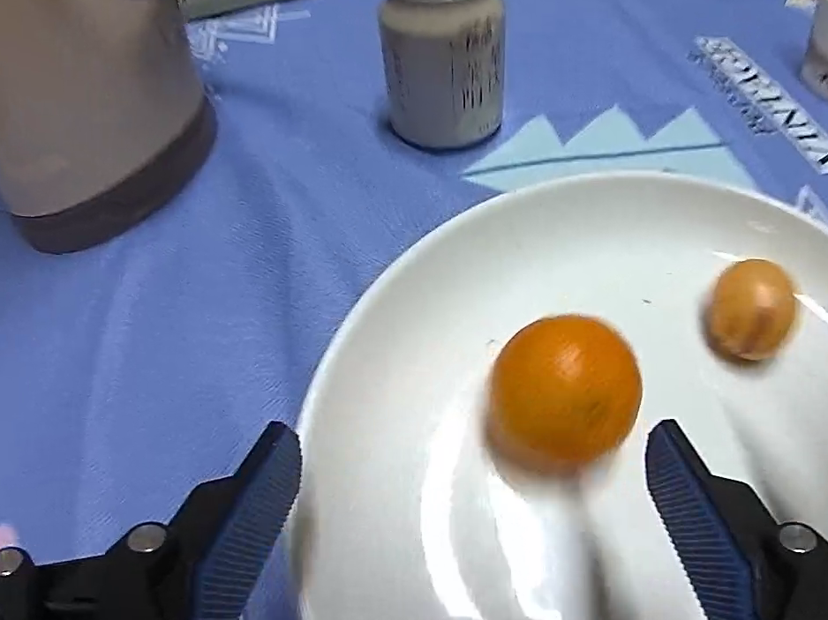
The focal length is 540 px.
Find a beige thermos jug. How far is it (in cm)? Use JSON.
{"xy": [48, 5], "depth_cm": 15.9}
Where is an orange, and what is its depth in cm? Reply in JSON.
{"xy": [568, 387], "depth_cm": 14.7}
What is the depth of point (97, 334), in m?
0.21
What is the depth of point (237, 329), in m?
0.22
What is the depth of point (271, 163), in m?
0.29
